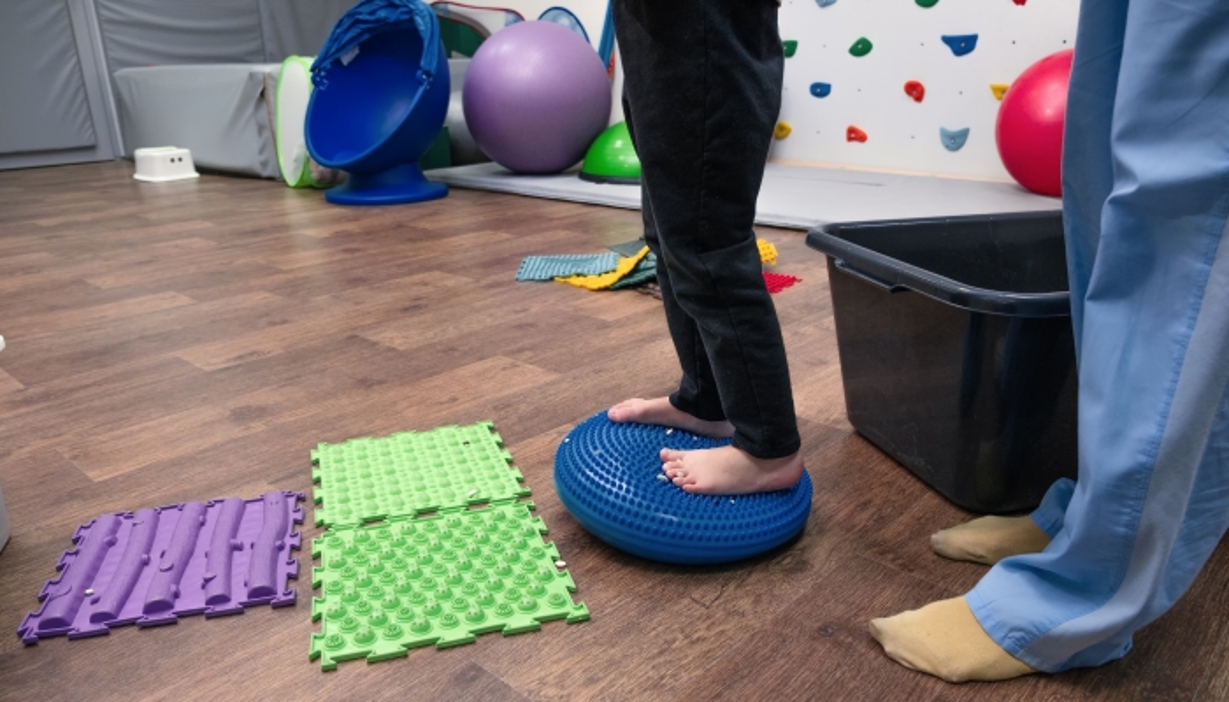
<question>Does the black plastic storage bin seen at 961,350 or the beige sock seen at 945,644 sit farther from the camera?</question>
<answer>the black plastic storage bin</answer>
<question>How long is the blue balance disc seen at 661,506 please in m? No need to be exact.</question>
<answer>0.3 m</answer>
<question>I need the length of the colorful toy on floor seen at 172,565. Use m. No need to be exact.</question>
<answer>0.3 m</answer>
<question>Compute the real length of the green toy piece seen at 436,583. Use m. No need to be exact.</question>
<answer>0.3 m</answer>
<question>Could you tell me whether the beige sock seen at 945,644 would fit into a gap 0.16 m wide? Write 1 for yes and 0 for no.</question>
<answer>1</answer>
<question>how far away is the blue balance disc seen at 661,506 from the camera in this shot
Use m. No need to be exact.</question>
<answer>1.5 m</answer>
